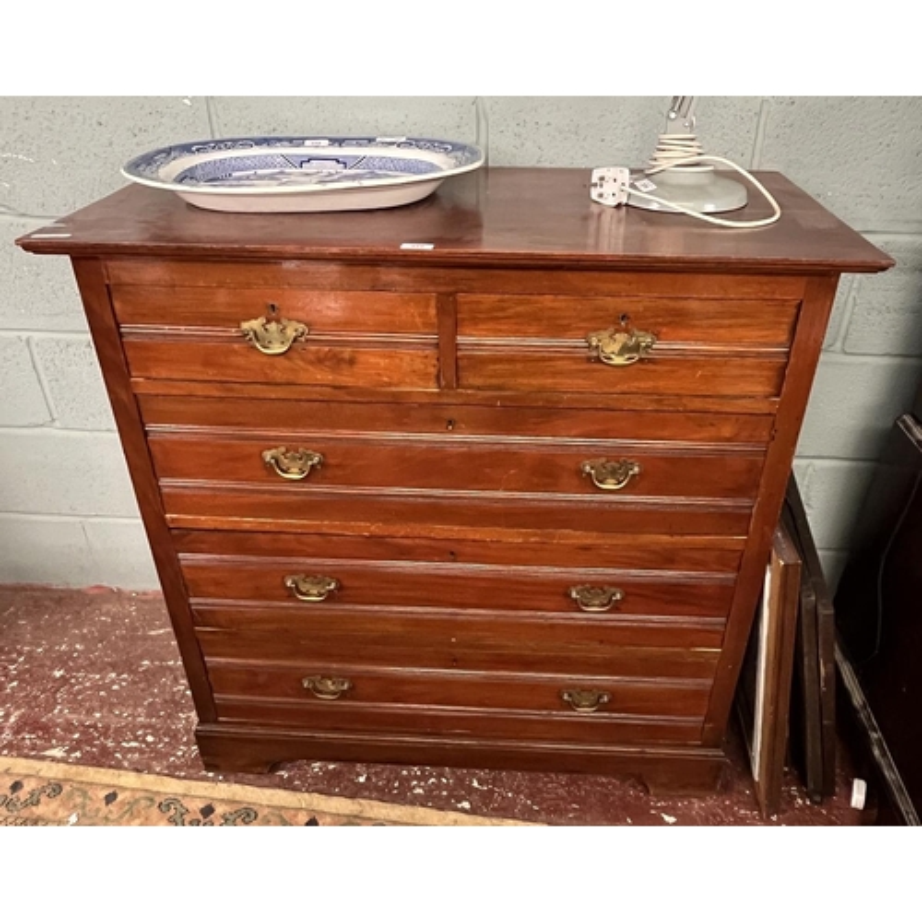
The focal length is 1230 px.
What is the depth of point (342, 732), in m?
1.99
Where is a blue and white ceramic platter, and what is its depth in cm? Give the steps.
Position in the image: (303, 170)
Endpoints: (122, 174), (480, 163)
Size in the image = sqrt((480 - 122)^2 + (174 - 163)^2) = 358 px
Physical size: about 51.1 cm
Distance from the camera = focal length * physical size / size in the image = 1230 * 51.1 / 358 = 175.6 cm
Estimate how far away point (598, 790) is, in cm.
200.6
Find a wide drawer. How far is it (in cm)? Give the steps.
Position in the image: (447, 423)
Endpoints: (142, 412), (768, 428)
Size in the image = sqrt((768 - 142)^2 + (428 - 412)^2) = 626 px
Physical size: about 83.8 cm
Distance from the camera = focal length * physical size / size in the image = 1230 * 83.8 / 626 = 164.7 cm
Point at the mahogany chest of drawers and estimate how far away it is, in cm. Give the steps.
Position in the image: (463, 463)
Endpoints: (124, 441), (780, 485)
Size in the image = sqrt((780 - 124)^2 + (485 - 441)^2) = 657 px
Physical size: about 90.1 cm
Distance from the camera = focal length * physical size / size in the image = 1230 * 90.1 / 657 = 168.7 cm
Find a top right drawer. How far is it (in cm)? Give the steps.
Position in the image: (624, 345)
Endpoints: (458, 342), (790, 345)
Size in the image = sqrt((790 - 458)^2 + (345 - 342)^2) = 332 px
Physical size: about 42.5 cm
Distance from the camera = focal length * physical size / size in the image = 1230 * 42.5 / 332 = 157.5 cm
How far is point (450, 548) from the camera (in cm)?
176.2
